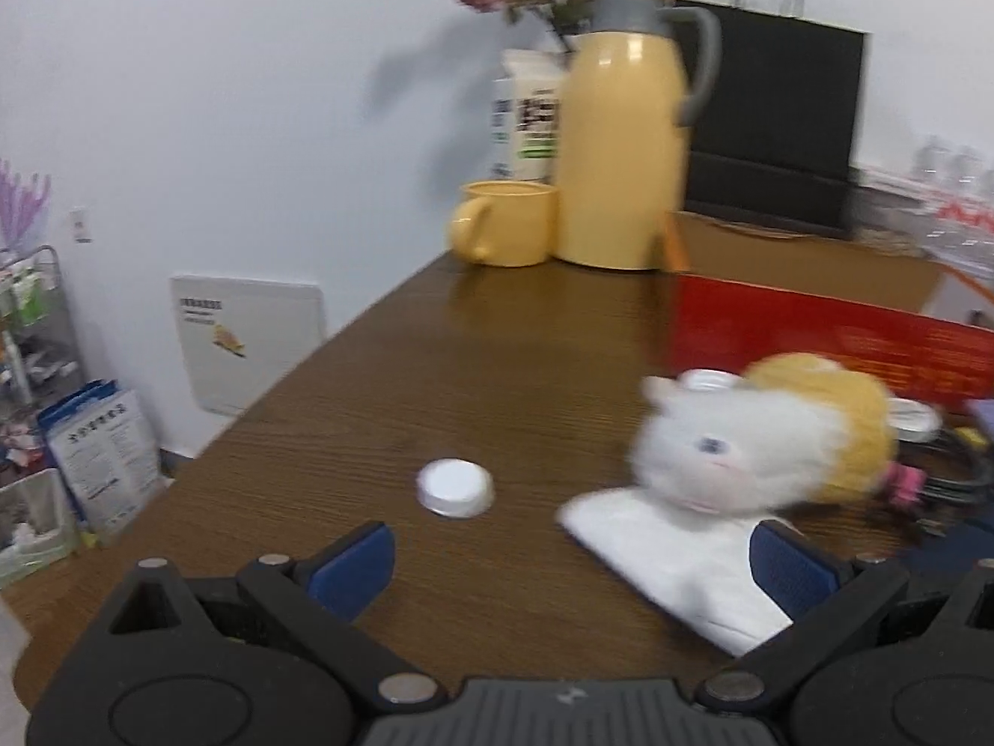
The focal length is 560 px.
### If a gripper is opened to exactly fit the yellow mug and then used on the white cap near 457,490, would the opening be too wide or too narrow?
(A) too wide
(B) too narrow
(A)

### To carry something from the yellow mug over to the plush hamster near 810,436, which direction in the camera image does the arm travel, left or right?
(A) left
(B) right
(B)

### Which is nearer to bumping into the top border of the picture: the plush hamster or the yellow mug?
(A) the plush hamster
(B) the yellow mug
(B)

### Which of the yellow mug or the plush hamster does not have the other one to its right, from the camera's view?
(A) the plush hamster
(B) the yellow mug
(A)

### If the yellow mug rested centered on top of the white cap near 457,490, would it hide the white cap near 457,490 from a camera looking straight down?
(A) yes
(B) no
(A)

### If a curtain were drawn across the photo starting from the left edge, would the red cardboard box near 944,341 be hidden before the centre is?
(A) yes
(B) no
(B)

